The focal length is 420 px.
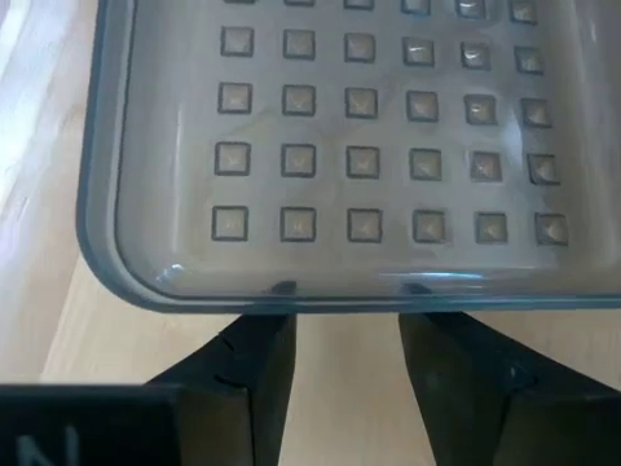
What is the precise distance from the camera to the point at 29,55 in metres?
0.203

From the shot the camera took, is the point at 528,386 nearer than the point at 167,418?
No

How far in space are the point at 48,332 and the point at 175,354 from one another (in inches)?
2.24

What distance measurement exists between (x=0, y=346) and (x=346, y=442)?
0.140 meters

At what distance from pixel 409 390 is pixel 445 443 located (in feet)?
0.134

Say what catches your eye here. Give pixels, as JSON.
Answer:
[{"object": "grey perforated plastic lid", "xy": [384, 144]}]

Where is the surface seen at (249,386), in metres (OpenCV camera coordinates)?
(-0.009, 0.023, 0.061)

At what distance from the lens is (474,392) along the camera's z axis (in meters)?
0.066

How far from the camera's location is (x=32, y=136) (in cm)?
18.8

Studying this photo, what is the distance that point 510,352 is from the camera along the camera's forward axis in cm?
6.8

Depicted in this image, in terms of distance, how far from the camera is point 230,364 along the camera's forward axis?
66mm

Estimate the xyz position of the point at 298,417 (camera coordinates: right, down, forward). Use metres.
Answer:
(-0.004, 0.056, 0.126)

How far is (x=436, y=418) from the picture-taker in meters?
0.082

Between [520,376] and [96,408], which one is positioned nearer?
[96,408]

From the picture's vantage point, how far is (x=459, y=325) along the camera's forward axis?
0.079 metres

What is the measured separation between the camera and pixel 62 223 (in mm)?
170

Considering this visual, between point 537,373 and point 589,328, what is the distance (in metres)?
0.064

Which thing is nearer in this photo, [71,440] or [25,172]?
[71,440]
